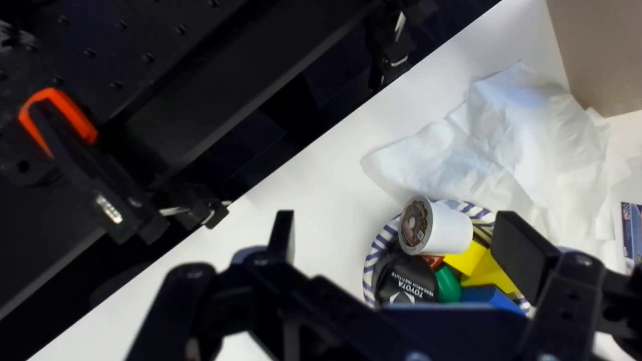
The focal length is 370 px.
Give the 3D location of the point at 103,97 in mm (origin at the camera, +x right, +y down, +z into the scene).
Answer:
(-134, -51, 223)

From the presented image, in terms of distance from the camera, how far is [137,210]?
0.583ft

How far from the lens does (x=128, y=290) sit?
0.384 metres

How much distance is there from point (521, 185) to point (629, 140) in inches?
5.89

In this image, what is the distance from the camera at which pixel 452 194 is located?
337mm

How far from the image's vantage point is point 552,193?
322 mm

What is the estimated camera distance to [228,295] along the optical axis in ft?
0.363

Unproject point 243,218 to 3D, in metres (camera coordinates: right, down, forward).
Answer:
(-0.083, 0.037, 0.379)

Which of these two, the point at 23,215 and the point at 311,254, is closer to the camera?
the point at 23,215

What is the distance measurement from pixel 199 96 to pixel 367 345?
20.0 cm

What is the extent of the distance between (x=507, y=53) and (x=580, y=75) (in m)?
0.069

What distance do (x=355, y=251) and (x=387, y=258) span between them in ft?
0.221

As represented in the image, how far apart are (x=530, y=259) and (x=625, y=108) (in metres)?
0.268

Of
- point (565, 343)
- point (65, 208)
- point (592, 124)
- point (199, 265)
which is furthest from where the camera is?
point (592, 124)

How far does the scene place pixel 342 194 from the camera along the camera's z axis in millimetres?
375

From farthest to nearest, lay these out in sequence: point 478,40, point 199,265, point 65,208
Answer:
point 478,40
point 65,208
point 199,265

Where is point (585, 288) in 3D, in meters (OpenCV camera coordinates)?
(0.067, 0.027, 0.095)

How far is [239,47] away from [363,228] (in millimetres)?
216

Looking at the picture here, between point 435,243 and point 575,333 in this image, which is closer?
point 575,333

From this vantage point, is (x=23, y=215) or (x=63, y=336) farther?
(x=63, y=336)

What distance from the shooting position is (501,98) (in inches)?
13.59

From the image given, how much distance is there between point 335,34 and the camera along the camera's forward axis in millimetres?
232

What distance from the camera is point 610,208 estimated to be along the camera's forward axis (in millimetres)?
332
